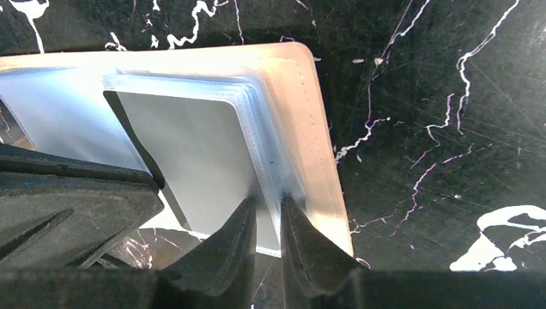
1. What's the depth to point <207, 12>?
about 11.0 cm
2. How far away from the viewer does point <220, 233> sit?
about 10.2 cm
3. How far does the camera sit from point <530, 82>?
about 8.8 cm
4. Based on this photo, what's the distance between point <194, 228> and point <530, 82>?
about 15.0 cm
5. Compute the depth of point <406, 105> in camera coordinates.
about 10.5 cm
